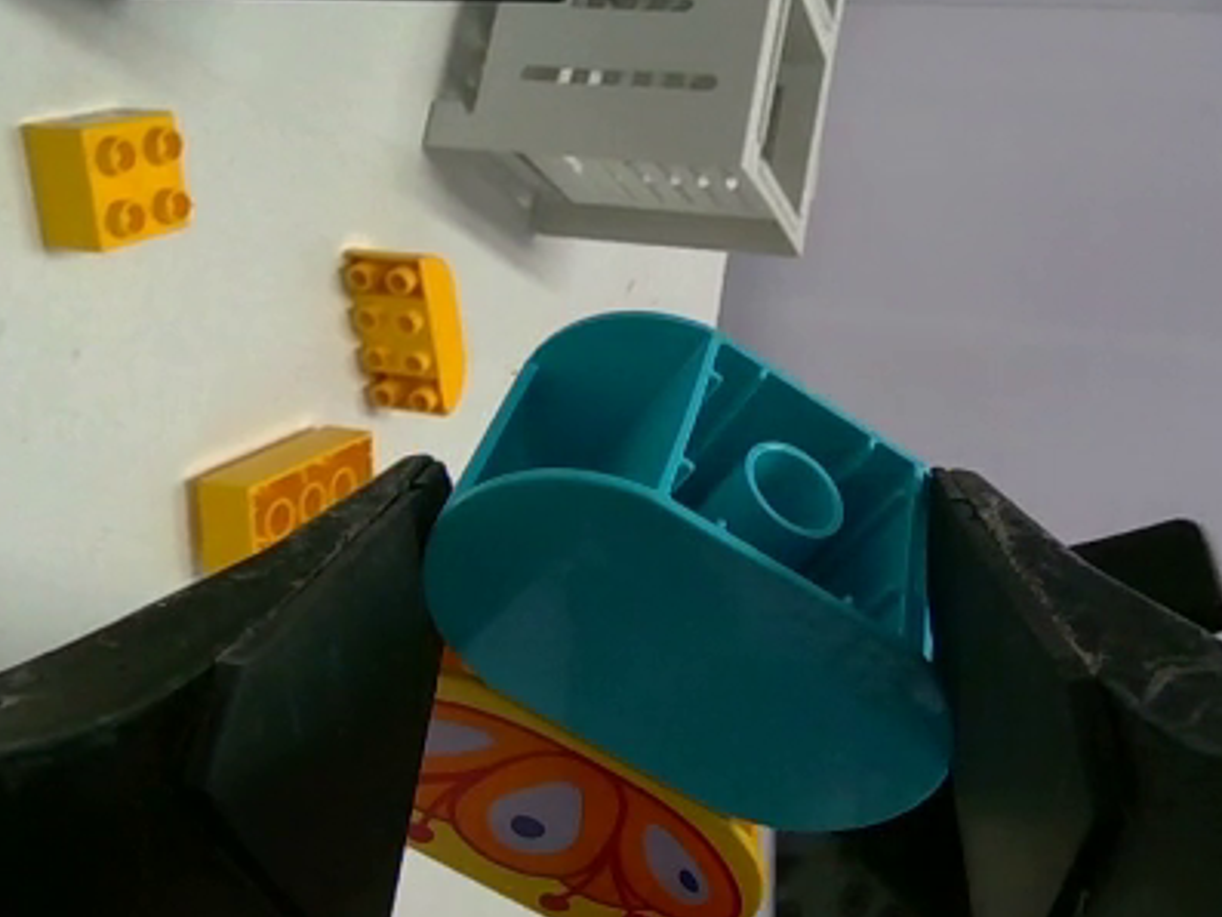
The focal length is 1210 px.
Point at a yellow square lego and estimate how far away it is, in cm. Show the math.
Position in the image: (112, 189)
Endpoints: (97, 116), (121, 243)
Size in the image = sqrt((121 - 97)**2 + (243 - 116)**2) = 129 px
Actual size ~ 3.2 cm
Distance = focal length * actual size / size in the image = 1210 * 3.2 / 129 = 30.0 cm
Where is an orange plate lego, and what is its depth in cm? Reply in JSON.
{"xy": [534, 813], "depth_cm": 14.9}
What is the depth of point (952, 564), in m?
0.131
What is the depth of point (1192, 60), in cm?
85.6
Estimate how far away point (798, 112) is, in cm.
53.0
